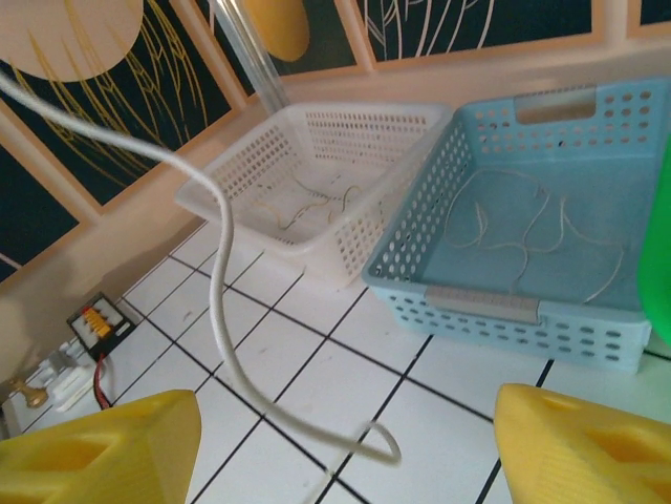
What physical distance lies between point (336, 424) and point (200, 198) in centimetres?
40.6

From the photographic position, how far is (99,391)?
0.49m

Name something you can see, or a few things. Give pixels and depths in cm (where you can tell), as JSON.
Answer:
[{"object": "red wire", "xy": [100, 383]}, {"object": "white cable", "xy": [215, 284]}, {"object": "white basket", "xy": [241, 200], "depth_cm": 68.0}, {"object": "blue basket", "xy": [482, 305], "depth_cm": 28.6}]

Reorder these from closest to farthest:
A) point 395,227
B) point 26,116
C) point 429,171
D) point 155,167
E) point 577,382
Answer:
1. point 577,382
2. point 395,227
3. point 429,171
4. point 26,116
5. point 155,167

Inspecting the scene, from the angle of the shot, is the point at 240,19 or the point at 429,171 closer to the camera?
the point at 429,171

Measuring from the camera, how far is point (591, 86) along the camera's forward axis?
1.370ft

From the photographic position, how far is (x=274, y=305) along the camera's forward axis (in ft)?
1.66

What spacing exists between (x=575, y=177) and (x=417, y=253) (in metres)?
0.20

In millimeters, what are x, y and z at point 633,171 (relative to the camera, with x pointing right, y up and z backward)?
(306, 87, -421)

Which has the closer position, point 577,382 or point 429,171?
point 577,382

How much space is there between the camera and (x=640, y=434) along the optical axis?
2.70 inches

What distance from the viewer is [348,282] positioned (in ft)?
1.54

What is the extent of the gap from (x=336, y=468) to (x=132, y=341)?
37.4 cm

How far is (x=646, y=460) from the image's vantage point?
66 millimetres

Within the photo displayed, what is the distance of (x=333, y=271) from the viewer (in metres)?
0.44

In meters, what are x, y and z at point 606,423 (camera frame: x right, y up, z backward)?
(0.047, -0.029, -0.070)

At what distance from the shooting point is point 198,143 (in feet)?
2.59

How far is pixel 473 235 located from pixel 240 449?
12.53 inches
